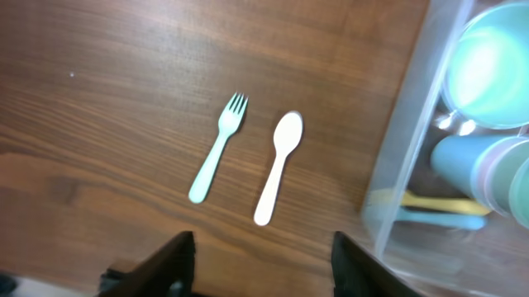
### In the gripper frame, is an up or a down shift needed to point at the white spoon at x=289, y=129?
down

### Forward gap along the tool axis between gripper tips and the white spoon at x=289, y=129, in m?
about 0.244 metres

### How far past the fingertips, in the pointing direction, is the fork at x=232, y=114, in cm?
about 25.1 centimetres

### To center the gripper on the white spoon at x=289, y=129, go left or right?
right

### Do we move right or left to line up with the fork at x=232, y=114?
left

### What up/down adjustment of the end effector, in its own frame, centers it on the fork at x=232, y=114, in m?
down: 0.037 metres

